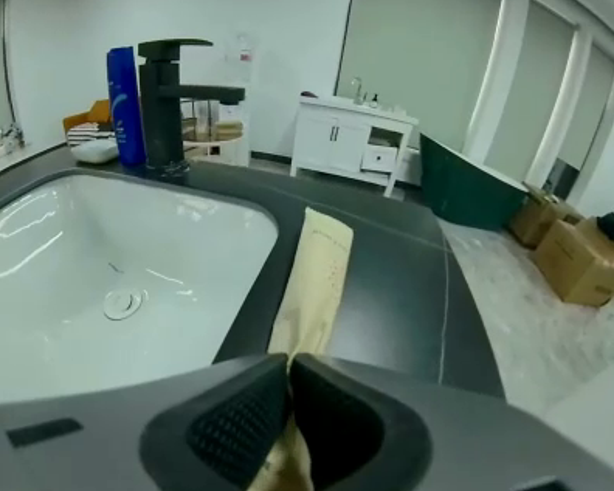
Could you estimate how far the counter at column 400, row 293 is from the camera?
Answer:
roughly 19.5 cm
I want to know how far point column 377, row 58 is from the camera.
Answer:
roughly 201.2 cm
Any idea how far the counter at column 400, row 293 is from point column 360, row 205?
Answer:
roughly 15.1 cm
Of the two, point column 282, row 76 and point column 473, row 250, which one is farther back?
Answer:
point column 282, row 76
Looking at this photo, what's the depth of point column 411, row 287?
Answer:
roughly 20.3 cm
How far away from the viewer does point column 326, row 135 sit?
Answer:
roughly 200.2 cm
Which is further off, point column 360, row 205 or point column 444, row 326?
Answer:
point column 360, row 205
